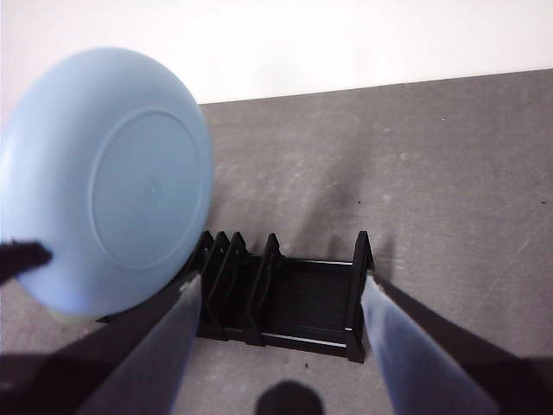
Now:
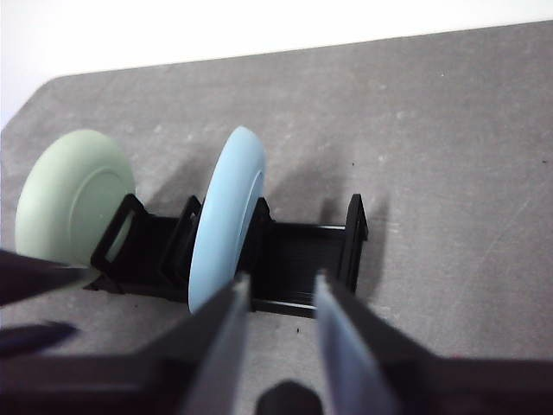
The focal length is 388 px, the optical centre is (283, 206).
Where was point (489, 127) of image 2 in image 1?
[489, 169]
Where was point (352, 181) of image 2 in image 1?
[358, 219]
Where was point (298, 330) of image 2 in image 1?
[307, 365]
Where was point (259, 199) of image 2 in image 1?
[270, 235]
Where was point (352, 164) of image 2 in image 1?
[358, 202]
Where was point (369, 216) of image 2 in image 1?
[375, 253]
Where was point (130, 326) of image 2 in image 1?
hidden
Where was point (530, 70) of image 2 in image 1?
[527, 115]
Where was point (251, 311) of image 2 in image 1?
[260, 345]
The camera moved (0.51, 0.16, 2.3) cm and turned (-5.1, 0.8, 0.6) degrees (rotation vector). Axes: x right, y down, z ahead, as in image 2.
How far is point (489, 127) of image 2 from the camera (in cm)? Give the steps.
In image 1: (489, 169)
Lens distortion: small
With the camera's turn undone = (489, 169) rotated by (5.1, -0.8, -0.6) degrees = (484, 132)
Disparity in x = 484 - 489 = -5 px, too small to triangulate
Depth by eye ≈ 51.4 cm
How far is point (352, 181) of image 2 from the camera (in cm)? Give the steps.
In image 1: (358, 219)
Lens distortion: small
With the camera's turn undone = (358, 219) rotated by (5.1, -0.8, -0.6) degrees = (352, 184)
Disparity in y = 184 - 181 = 3 px, too small to triangulate
Depth by eye ≈ 52.7 cm
